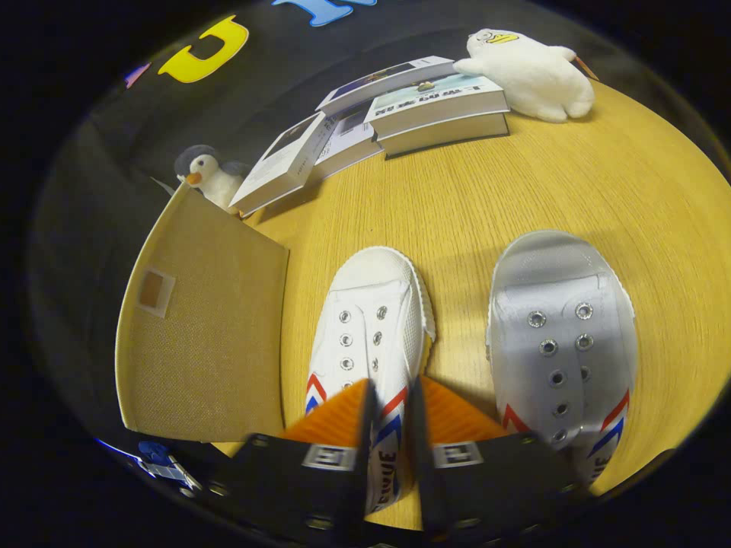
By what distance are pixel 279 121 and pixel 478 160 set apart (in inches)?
26.58

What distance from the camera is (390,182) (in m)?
0.28

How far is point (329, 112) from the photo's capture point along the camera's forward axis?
0.33 meters

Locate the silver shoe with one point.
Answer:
(561, 335)

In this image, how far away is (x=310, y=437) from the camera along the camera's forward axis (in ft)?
0.25

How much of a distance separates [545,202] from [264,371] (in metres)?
0.32

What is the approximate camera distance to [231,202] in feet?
1.28

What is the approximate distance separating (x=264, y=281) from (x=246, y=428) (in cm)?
18.3

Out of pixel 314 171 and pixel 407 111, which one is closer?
pixel 407 111

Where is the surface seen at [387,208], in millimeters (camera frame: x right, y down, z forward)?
(23, -81, 261)

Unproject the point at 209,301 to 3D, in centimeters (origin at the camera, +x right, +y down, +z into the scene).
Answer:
(-14.5, 2.6, 19.8)

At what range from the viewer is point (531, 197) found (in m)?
0.17

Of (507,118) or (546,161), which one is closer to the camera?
(546,161)

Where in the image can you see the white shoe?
(371,327)

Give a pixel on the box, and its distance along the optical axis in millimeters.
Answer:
(202, 335), 178 millimeters

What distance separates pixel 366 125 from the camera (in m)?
0.34

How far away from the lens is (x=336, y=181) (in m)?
0.35

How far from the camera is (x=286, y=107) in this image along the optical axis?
0.55 m

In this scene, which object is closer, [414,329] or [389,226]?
[414,329]

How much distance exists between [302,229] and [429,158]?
200 mm
